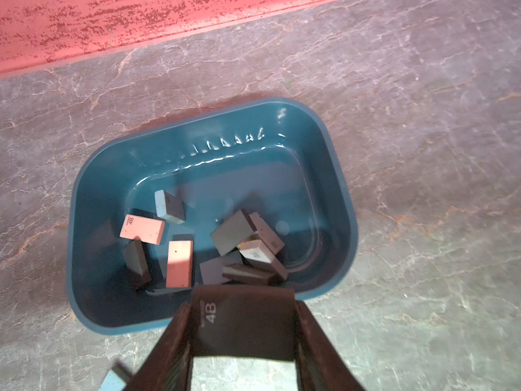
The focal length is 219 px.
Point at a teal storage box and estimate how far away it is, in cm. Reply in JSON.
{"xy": [223, 162], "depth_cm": 26.3}
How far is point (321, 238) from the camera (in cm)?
22.1
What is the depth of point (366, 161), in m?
0.243
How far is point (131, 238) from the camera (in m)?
0.243
